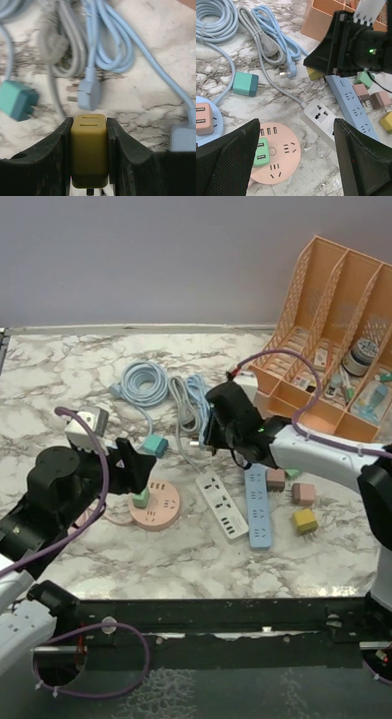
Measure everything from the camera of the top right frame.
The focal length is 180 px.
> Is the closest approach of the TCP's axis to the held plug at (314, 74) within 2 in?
no
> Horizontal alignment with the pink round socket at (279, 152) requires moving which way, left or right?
Left, as far as I can tell.
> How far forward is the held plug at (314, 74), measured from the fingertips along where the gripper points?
Roughly 7.0 in ahead of the tips.
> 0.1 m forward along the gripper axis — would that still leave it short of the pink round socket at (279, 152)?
no
